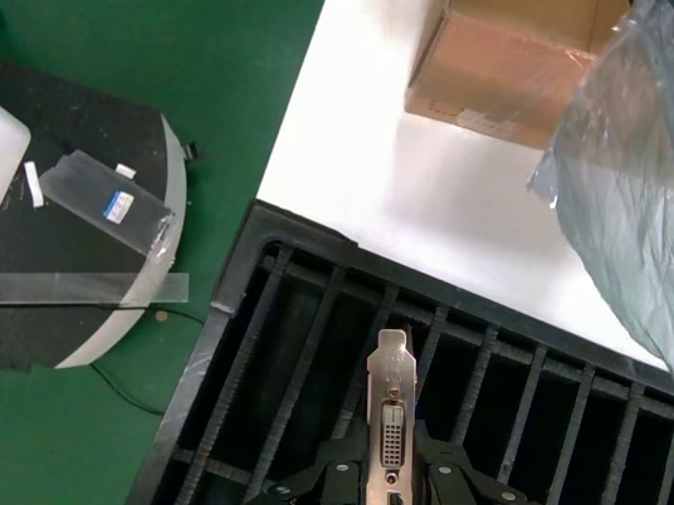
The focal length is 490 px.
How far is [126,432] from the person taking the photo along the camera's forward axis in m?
1.102

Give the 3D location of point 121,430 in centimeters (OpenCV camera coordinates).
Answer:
(-47.3, 39.1, 110.2)

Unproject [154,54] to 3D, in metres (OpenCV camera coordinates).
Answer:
(-0.451, -0.490, 1.234)

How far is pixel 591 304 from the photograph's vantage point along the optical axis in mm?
489

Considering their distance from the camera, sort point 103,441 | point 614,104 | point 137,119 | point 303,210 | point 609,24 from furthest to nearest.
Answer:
point 103,441 > point 137,119 > point 609,24 > point 303,210 > point 614,104

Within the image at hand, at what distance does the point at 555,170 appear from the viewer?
15.3 cm

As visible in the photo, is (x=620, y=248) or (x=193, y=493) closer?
(x=620, y=248)

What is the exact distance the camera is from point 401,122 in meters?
0.506

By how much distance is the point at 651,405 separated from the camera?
0.350 meters

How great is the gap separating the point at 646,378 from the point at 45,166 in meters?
0.983

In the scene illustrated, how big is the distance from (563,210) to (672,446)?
31.0 centimetres

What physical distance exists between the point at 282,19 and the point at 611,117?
1.266 meters

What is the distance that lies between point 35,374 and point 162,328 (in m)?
0.283

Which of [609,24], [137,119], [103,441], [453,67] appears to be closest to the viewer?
[453,67]

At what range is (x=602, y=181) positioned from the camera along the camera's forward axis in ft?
0.564

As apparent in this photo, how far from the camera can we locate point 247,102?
123.7 centimetres

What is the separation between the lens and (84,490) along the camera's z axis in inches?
42.51

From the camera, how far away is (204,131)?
3.988 feet

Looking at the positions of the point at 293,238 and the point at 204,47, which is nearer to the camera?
the point at 293,238

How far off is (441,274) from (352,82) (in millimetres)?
218

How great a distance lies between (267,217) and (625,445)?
1.004 ft

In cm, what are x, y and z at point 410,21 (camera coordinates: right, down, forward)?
(8.0, -24.9, 52.5)

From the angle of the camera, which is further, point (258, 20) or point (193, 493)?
point (258, 20)
